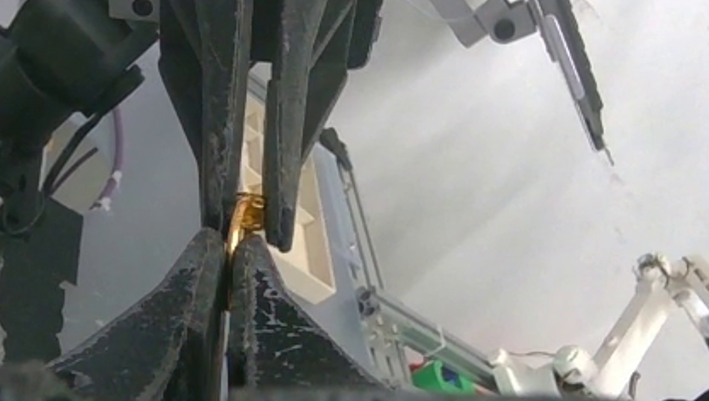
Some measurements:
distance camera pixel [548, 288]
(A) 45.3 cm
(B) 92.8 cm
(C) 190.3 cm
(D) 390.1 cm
C

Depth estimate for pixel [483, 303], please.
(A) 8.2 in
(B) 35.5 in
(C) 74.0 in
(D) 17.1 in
C

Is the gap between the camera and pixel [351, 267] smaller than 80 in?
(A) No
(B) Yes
B

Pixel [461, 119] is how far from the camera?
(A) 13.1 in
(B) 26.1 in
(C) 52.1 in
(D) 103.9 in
C

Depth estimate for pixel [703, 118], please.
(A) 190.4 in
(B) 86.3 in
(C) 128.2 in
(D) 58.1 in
D

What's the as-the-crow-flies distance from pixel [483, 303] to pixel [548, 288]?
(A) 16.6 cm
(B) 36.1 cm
A

